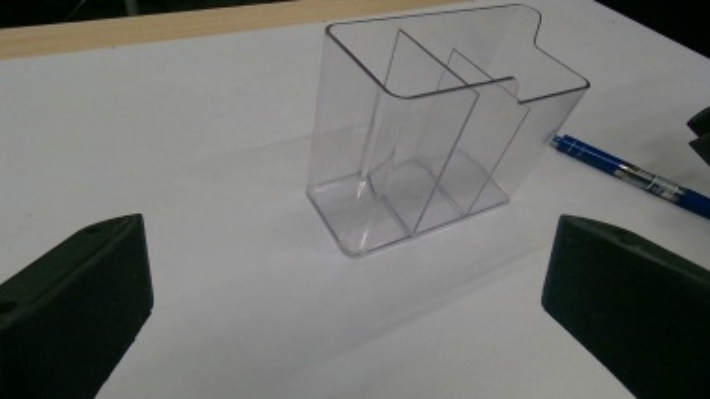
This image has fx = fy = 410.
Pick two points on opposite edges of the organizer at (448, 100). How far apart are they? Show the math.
Real span ≈ 13.5 cm
Edge pixels: (311, 143), (566, 115)
Apparent span = √((566 − 311)² + (143 − 115)²) = 257 px
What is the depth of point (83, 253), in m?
0.073
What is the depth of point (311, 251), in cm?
22.5
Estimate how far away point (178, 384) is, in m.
0.173
